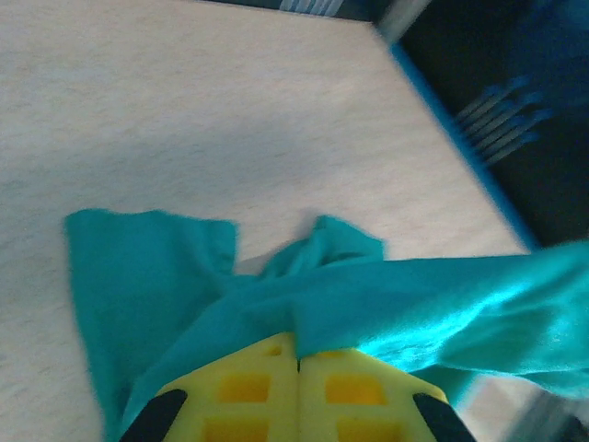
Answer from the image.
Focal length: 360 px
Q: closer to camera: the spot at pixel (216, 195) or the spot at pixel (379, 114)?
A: the spot at pixel (216, 195)
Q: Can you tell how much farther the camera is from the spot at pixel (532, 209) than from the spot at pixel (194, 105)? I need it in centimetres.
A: 22.6 centimetres
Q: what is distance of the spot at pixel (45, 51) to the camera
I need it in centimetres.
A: 37.1 centimetres
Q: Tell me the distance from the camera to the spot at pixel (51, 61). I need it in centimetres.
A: 36.9 centimetres
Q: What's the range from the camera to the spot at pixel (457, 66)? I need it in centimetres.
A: 70.2 centimetres
